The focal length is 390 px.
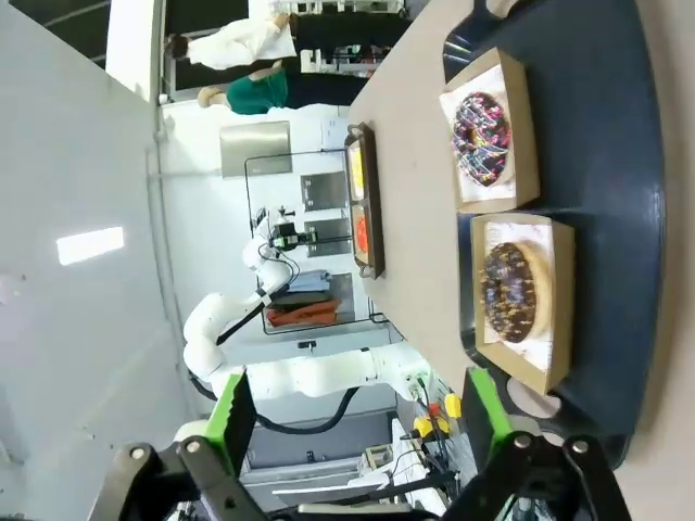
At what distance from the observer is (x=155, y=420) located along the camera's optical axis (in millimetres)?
3355

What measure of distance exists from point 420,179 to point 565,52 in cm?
38.1

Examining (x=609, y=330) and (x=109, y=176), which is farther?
(x=109, y=176)

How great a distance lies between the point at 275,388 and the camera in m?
1.025

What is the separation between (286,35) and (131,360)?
290.5 centimetres

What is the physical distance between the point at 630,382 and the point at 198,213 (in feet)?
14.813

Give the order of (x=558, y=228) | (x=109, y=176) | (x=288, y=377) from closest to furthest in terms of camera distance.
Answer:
1. (x=558, y=228)
2. (x=288, y=377)
3. (x=109, y=176)

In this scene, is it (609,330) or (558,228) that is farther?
(558,228)

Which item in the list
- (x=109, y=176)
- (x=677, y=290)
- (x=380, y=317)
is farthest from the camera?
(x=380, y=317)

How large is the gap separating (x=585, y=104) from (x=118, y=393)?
3.464 meters

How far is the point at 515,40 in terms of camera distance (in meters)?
0.304

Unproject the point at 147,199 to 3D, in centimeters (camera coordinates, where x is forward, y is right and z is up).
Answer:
(377.3, -219.3, 75.3)

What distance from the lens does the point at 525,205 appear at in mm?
339

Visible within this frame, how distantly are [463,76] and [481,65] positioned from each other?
35 mm

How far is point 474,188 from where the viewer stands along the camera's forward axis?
1.221 feet

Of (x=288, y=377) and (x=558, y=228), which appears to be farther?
(x=288, y=377)

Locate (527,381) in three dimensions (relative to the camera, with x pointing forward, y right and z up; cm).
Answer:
(32.1, 15.7, -10.0)

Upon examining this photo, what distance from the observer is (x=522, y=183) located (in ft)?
1.005

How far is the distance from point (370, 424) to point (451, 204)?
15.171 ft

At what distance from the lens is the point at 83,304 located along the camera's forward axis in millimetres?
2390

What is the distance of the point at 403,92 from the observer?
2.093 ft

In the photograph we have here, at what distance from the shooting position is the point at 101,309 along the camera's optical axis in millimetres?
2667

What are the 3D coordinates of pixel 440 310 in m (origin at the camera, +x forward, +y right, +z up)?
(0.604, 0.137, -0.064)
